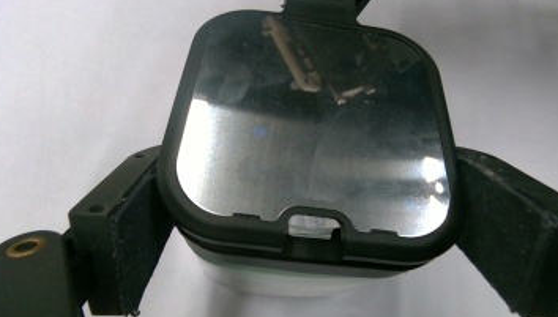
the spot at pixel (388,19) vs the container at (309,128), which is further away I'd go with the spot at pixel (388,19).
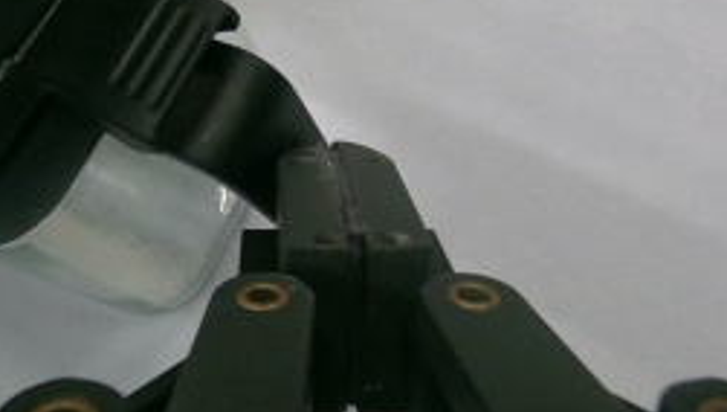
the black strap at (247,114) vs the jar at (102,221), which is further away I'd go with the jar.
